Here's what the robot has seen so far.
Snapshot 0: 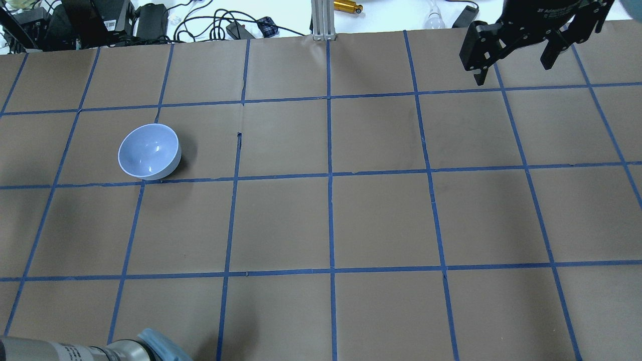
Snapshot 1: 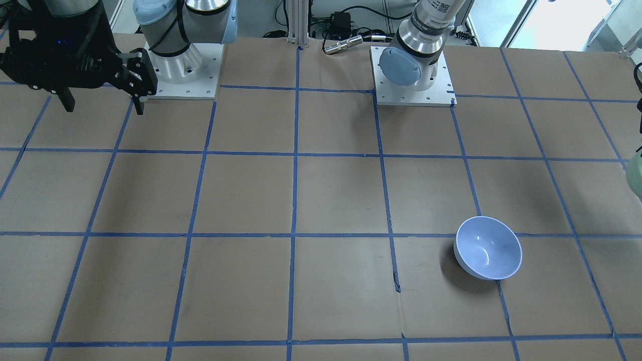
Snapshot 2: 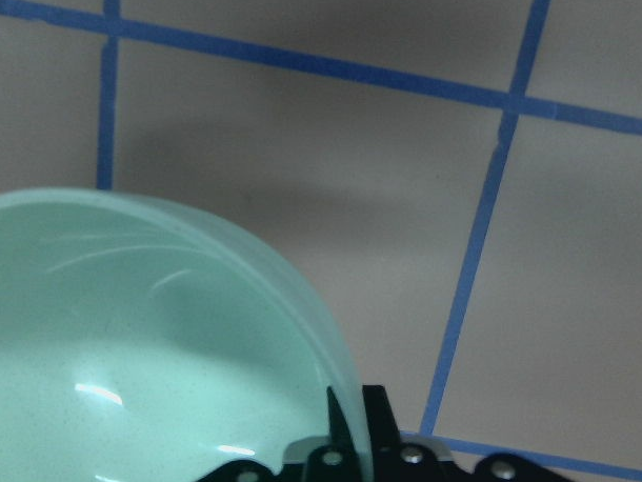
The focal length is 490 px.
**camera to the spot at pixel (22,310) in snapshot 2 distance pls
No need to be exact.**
157 millimetres

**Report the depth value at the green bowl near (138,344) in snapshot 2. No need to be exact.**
171 millimetres

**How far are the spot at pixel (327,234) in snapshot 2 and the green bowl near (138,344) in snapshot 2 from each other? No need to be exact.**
157 millimetres

